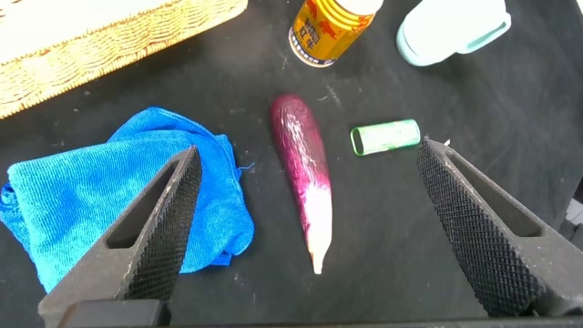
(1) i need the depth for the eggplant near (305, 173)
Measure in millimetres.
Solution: About 269 mm.
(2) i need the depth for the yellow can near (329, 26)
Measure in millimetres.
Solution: About 282 mm.
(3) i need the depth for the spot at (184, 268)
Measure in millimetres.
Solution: About 207 mm.
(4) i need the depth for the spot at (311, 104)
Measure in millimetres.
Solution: About 325 mm.
